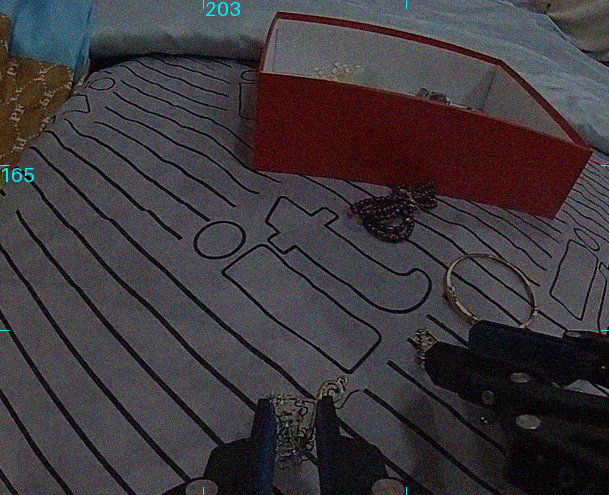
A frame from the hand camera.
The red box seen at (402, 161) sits 25.2 centimeters from the camera.
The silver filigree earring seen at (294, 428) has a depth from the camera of 11.6 centimeters.
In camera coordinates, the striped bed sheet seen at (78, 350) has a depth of 15.0 centimeters.
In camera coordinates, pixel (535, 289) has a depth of 22.0 centimeters.
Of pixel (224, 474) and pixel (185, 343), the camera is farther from pixel (185, 343).
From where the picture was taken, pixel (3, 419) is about 12.2 centimeters away.
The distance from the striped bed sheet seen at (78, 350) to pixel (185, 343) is 4.6 centimeters.
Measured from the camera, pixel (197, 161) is 25.3 centimeters away.
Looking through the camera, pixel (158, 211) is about 21.5 centimeters away.
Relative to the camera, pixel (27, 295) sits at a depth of 16.3 centimeters.
